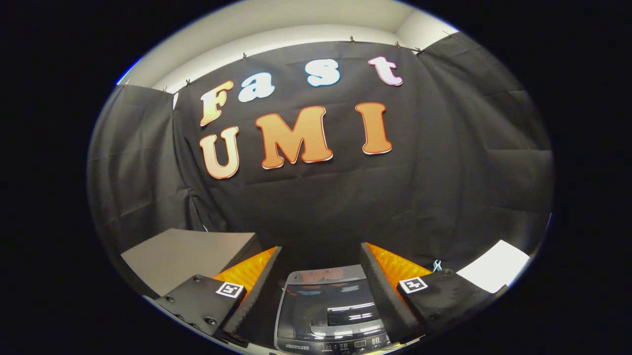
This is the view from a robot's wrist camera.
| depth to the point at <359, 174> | 84 cm. |
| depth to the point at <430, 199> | 83 cm. |
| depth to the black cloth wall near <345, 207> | 88 cm. |
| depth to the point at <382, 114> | 78 cm. |
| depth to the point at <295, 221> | 93 cm. |
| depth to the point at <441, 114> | 74 cm. |
